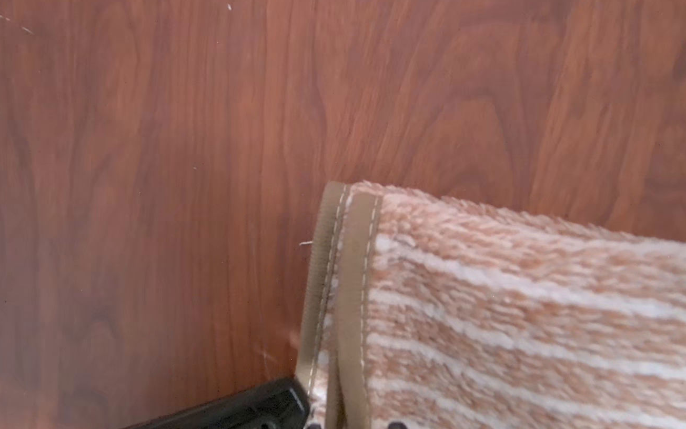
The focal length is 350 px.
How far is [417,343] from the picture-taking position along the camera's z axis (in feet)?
0.373

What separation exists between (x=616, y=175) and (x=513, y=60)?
4.7 cm

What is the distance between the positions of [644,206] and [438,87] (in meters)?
0.074

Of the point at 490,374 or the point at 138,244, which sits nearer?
the point at 490,374

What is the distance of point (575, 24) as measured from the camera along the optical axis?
111mm

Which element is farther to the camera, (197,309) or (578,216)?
(197,309)

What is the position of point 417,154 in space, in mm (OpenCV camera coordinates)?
(26, -19, 122)

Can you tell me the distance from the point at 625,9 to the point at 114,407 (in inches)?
9.01

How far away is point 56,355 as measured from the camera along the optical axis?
153 millimetres

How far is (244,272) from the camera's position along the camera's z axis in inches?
5.32

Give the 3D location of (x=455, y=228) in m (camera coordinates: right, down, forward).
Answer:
(0.036, 0.004, 0.111)

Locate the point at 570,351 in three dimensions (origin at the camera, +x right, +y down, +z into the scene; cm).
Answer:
(7.0, 3.9, 10.1)

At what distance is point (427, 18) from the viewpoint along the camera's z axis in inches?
4.75

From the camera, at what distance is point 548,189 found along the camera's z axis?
0.113 m

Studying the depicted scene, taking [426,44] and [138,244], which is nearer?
[426,44]

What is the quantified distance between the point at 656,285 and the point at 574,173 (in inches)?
1.53

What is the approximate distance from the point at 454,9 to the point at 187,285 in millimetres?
132

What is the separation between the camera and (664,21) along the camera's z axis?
0.347 feet

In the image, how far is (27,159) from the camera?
0.154 m

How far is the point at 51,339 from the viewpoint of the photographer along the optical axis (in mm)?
153

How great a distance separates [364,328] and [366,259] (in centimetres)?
2.2
